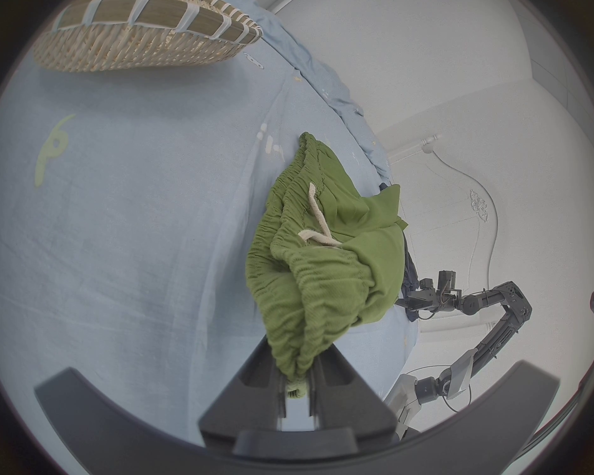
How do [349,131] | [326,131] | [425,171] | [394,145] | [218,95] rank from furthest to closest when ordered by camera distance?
[394,145]
[425,171]
[349,131]
[326,131]
[218,95]

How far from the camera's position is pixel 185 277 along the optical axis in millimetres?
81

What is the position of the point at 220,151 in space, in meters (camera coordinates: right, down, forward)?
(-0.064, -0.072, 0.120)

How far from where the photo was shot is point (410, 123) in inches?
49.85

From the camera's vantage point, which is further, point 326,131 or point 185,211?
point 326,131

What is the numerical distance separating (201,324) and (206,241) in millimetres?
51

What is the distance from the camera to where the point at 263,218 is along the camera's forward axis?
0.122 m

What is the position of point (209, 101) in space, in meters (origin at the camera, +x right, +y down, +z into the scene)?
(-0.085, -0.133, 0.119)

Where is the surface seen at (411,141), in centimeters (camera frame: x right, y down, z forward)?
(106.1, -89.4, 119.5)

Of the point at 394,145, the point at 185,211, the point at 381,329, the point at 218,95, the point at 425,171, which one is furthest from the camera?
the point at 394,145

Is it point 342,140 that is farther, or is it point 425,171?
point 425,171

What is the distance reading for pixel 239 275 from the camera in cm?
10.8

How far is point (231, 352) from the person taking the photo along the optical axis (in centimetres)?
8.6

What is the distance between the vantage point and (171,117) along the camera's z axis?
9.0 cm

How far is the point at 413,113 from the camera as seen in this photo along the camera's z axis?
1250mm

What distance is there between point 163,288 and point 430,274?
1.152 metres

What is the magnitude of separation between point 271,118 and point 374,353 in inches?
15.96

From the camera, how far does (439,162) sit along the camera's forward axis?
91.7 cm

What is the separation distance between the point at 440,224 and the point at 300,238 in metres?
1.159

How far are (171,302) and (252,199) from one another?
9.5 cm

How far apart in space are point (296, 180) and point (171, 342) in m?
0.149

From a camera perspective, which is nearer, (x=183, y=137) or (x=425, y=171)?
(x=183, y=137)

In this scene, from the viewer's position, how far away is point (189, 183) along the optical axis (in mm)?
96
